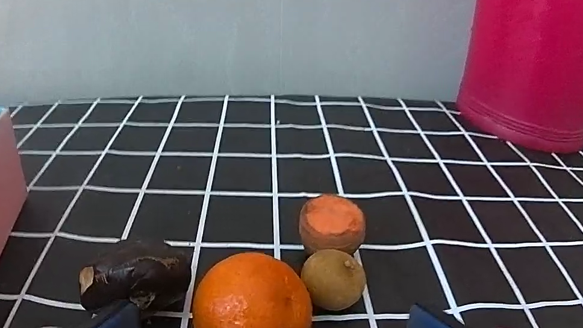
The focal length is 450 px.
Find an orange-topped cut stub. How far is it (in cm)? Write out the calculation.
Location: (332, 224)
Opposite edges: (298, 223), (365, 225)
Apparent size = sqrt((365 - 298)**2 + (225 - 223)**2) = 67 px
Actual size ~ 3.0 cm
Distance from the camera = focal length * actual size / apparent size = 450 * 3.0 / 67 = 20.1 cm
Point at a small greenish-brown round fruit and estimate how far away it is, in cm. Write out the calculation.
Location: (333, 280)
Opposite edges: (321, 249), (349, 308)
Apparent size = sqrt((349 - 321)**2 + (308 - 249)**2) = 65 px
Actual size ~ 2.7 cm
Distance from the camera = focal length * actual size / apparent size = 450 * 2.7 / 65 = 18.7 cm
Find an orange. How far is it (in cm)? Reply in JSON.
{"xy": [252, 312], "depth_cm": 14.3}
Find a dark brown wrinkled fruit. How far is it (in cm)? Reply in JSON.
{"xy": [136, 281], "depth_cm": 15.6}
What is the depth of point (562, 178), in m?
0.29
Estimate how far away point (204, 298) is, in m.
0.15
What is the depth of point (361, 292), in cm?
18.0
